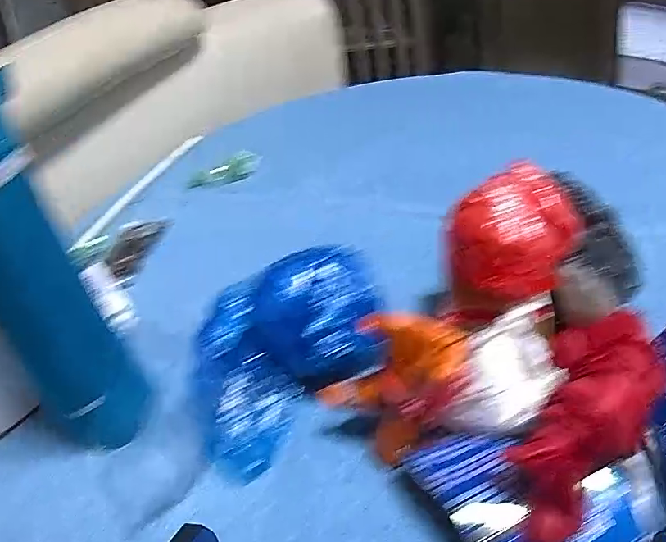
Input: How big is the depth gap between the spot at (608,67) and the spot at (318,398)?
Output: The spot at (608,67) sits 184.3 cm further back.
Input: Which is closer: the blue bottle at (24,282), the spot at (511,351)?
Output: I'd say the spot at (511,351).
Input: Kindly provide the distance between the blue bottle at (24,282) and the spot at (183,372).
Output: Close to 13.2 cm.
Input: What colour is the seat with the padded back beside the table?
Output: Cream or beige
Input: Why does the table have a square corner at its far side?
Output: The far side of the table has no square corner; its edge is curved.
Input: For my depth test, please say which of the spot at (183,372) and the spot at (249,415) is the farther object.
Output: the spot at (183,372)
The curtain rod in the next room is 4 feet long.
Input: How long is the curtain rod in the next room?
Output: 4 feet
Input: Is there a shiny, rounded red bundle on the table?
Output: Yes, there is.
